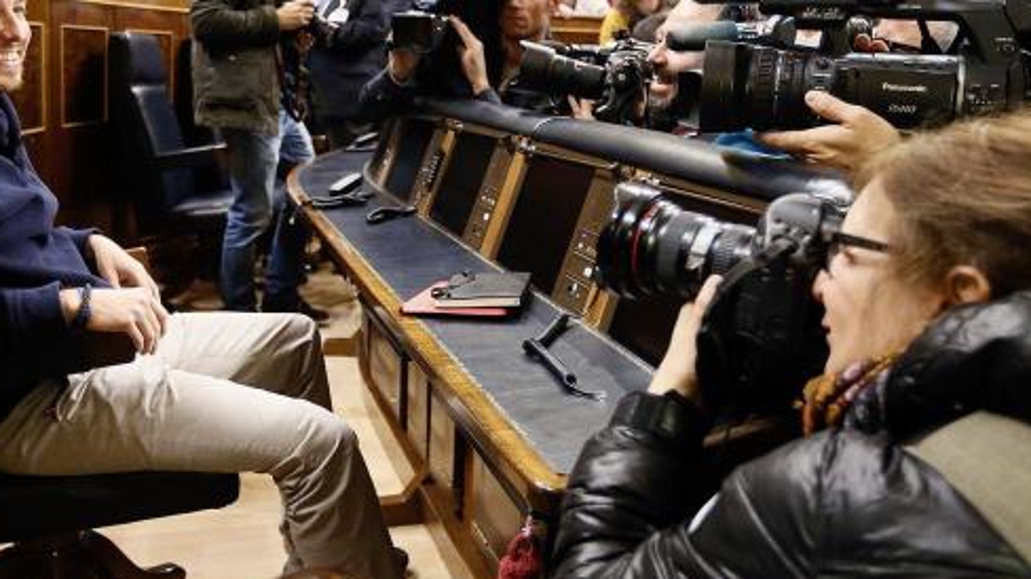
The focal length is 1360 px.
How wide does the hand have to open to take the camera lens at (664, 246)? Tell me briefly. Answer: For the camera lens at (664, 246), the width is 9.1 cm.
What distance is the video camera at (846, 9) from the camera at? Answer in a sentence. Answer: Relative to the camera, the video camera at (846, 9) sits at a depth of 144.2 cm.
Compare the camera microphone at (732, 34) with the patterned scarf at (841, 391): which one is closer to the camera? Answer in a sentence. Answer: The camera microphone at (732, 34) and the patterned scarf at (841, 391) differ in depth, and the closer of them is the patterned scarf.
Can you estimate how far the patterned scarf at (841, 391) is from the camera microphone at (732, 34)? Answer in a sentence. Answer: As the crow flies, the camera microphone at (732, 34) to the patterned scarf at (841, 391) is 60.2 cm.
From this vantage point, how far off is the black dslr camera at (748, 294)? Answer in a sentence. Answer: The z-distance from the camera to the black dslr camera at (748, 294) is 116.2 cm.
